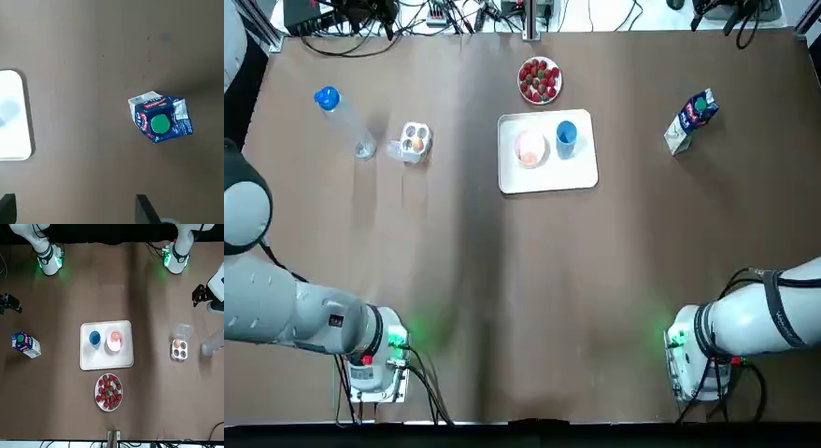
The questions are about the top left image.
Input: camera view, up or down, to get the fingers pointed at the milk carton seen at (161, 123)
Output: up
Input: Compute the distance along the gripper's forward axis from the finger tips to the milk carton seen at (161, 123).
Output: 21.4 cm
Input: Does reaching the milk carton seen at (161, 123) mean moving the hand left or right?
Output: right
